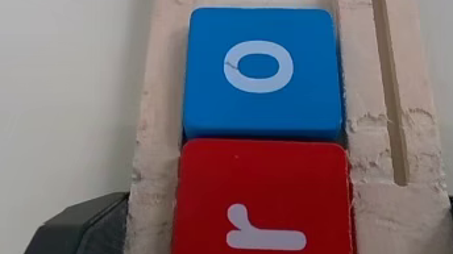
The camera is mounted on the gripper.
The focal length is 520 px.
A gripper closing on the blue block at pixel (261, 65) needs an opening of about 0.030 m.
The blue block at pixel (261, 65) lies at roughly 0.105 m from the camera.
